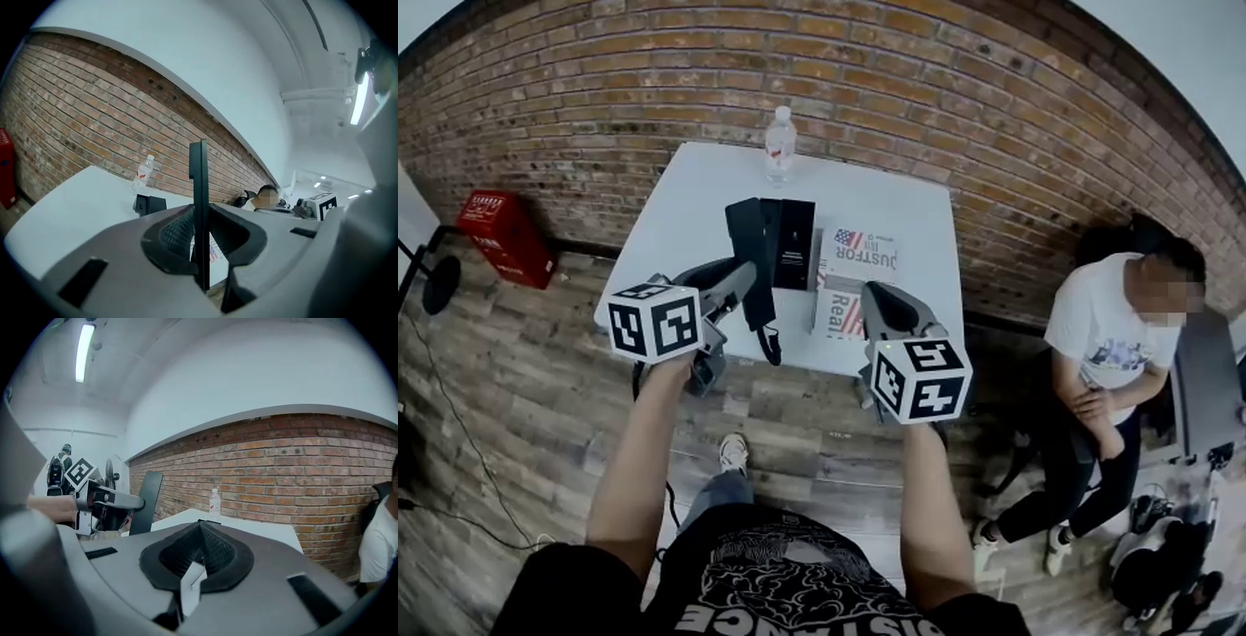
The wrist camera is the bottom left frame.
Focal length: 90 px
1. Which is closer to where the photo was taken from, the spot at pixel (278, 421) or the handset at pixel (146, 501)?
The handset at pixel (146, 501).
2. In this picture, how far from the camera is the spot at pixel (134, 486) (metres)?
About 1.933 m.
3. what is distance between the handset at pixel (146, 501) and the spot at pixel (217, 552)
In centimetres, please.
About 17.8 cm.
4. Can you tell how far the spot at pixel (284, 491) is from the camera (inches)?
About 17.4 in.
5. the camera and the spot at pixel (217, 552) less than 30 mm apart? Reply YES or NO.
NO.
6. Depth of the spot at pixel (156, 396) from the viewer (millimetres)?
About 1083 mm.
